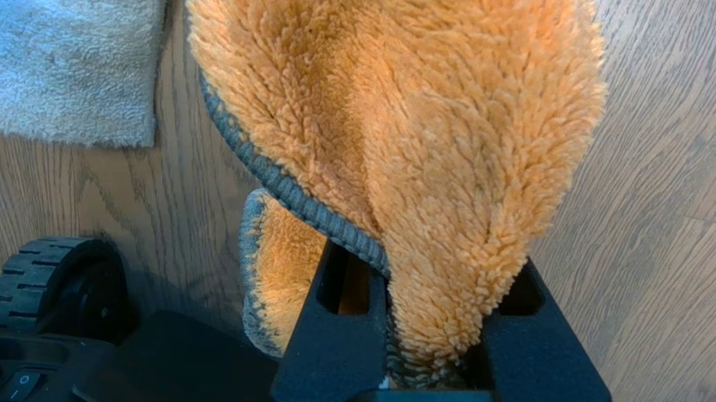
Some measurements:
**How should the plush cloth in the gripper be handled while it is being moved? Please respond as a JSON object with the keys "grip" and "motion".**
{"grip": "firm, with a thick fold of fabric between the jaws", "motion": "slow and steady, keeping the loose fabric clear of nearby objects"}

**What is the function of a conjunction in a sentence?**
A conjunction connects words, phrases, or clauses.

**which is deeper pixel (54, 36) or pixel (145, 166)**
Pixel (145, 166) is further away.

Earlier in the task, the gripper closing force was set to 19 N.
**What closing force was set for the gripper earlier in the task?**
The gripper closing force was set to 19 N.

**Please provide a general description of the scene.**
A black gripper holds a fluffy orange cloth with a grey border above a wood-grain surface. A pale bluish-grey cloth lies at the upper left, and part of a black wheeled device is visible at the lower left.

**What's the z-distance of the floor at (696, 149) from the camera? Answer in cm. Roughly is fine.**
Maybe 42 cm.

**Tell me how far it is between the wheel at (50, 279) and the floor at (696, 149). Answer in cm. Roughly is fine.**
Just about 63 cm.

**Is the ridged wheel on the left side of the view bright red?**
No, it is black.

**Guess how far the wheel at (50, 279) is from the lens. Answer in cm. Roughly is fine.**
The camera is 42 cm from the wheel at (50, 279).

